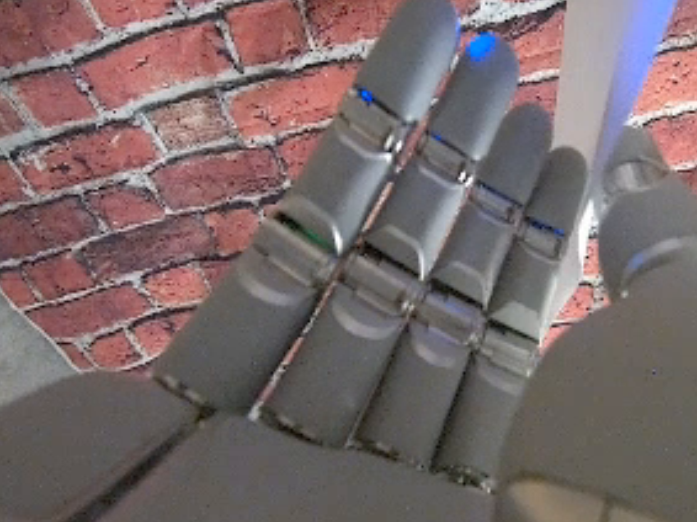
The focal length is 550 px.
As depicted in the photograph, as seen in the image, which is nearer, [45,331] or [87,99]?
[87,99]

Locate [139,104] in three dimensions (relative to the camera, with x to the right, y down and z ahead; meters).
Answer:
(-0.241, -0.169, 0.747)

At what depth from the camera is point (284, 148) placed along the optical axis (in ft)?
2.386

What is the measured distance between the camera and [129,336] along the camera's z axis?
954 mm

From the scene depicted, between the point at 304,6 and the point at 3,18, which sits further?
the point at 3,18

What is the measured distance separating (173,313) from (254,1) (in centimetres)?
46.2

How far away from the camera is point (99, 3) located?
688mm

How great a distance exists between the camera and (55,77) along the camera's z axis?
74.3 centimetres

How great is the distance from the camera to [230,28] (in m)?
0.675

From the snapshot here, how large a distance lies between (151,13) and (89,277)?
1.261 feet

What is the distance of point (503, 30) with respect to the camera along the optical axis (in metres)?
0.592

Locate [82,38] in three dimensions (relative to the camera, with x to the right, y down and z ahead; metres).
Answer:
(-0.286, -0.226, 0.712)

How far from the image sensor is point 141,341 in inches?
37.67

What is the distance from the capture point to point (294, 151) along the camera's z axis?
2.380 ft

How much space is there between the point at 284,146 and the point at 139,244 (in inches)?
10.94

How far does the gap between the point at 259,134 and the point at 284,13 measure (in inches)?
5.37

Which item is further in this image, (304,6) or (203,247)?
(203,247)
